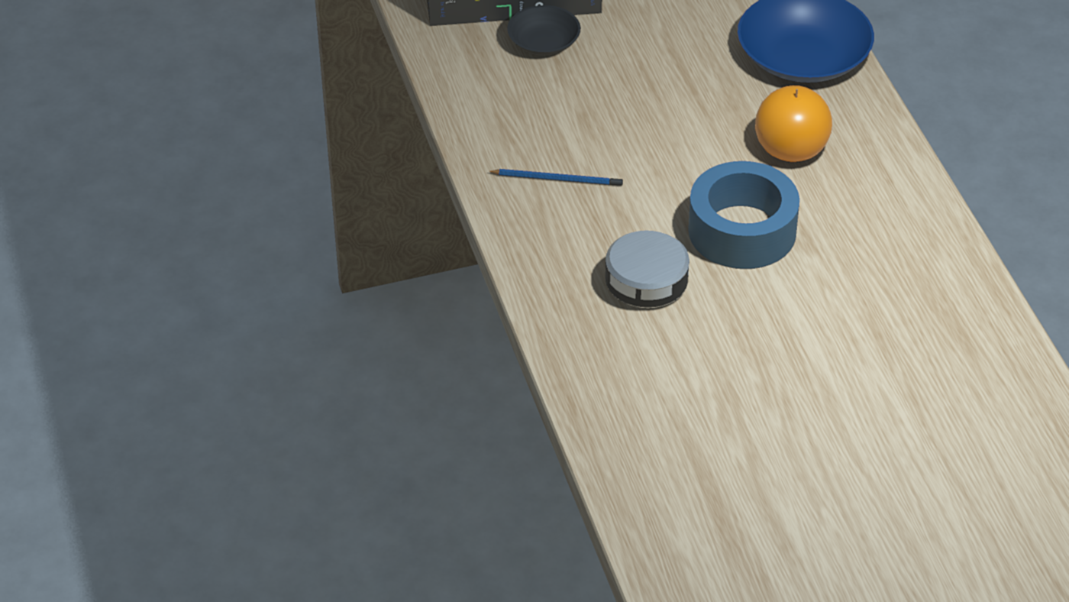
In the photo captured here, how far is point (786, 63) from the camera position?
2.773 metres

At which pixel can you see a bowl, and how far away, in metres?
(544, 30), 2.815 metres

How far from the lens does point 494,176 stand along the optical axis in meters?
2.651

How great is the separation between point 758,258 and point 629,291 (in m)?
0.146

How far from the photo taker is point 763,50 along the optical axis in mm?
2785

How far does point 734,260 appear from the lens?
100.14 inches

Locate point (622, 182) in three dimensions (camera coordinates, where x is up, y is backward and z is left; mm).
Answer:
(125, -2635, -94)

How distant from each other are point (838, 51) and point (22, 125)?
1.598m

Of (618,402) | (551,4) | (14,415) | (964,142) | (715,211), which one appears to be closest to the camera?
(618,402)

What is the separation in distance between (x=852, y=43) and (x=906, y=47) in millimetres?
1273

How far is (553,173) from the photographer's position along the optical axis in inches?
104.03

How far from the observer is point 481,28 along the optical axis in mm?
2824

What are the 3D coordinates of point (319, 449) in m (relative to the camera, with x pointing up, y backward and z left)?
(-0.205, -3.427, 0.297)

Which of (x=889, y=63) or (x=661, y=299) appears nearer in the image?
(x=661, y=299)

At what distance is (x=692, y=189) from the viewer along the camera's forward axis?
2.565 m

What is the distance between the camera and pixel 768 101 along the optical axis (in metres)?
2.633

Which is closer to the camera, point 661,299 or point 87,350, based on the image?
point 661,299

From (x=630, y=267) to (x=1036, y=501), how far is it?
0.469 m
